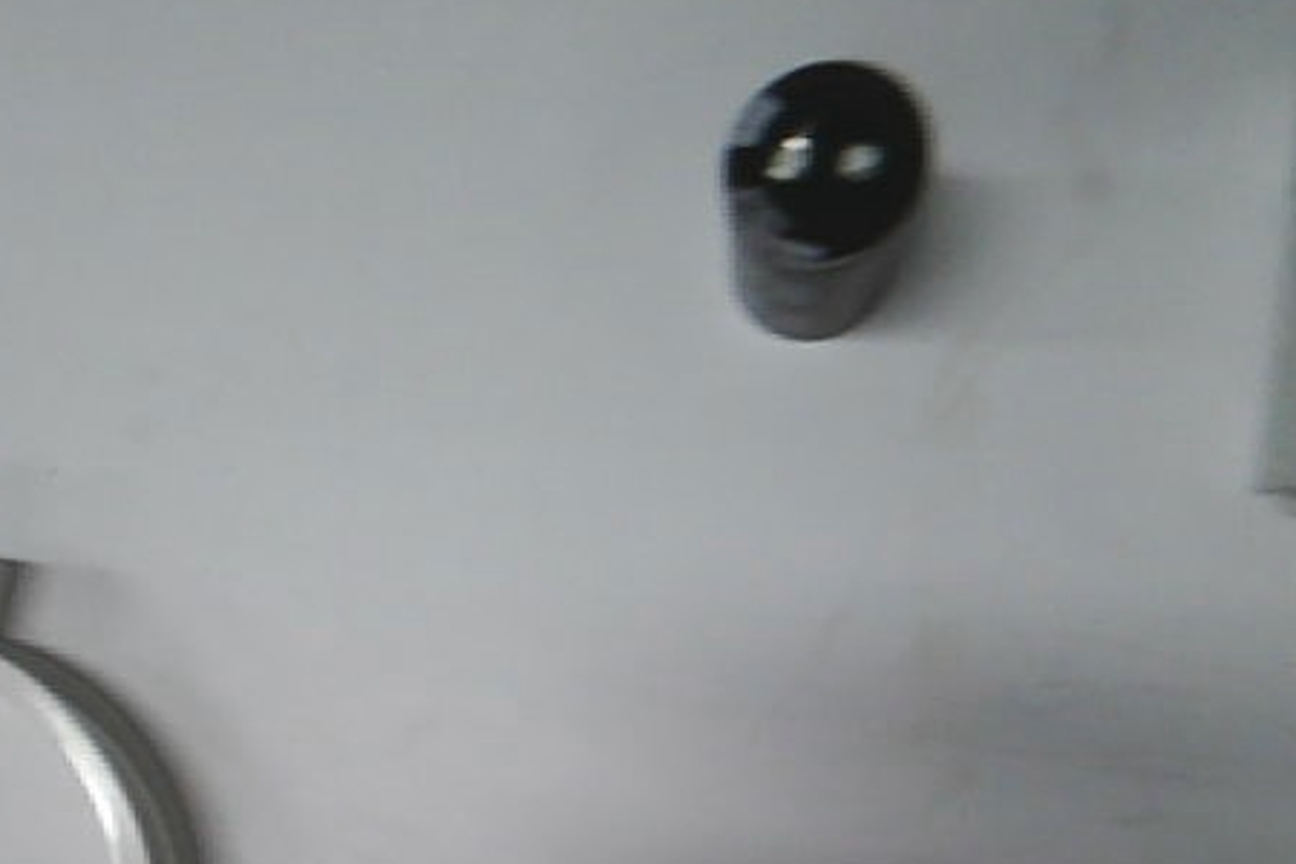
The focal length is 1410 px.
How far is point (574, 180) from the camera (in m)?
0.272
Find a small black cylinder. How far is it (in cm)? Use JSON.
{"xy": [828, 159], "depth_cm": 21.4}
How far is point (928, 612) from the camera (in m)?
0.254
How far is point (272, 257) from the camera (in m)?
0.282
